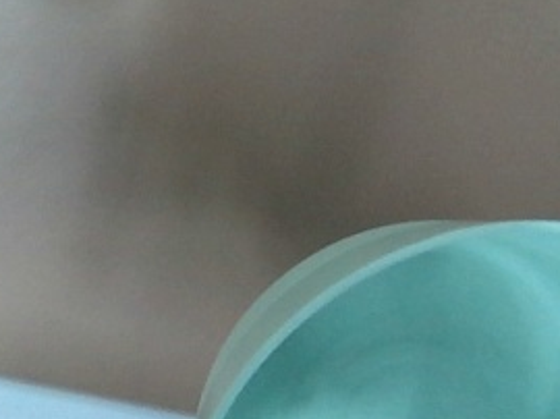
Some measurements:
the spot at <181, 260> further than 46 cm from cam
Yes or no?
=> No
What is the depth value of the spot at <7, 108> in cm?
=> Roughly 28.0 cm
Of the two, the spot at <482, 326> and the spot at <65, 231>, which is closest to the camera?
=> The spot at <482, 326>
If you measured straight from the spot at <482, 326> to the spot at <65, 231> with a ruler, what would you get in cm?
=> Roughly 16.3 cm
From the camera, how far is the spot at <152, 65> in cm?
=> Roughly 28.6 cm
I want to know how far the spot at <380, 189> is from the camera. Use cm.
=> Roughly 32.2 cm
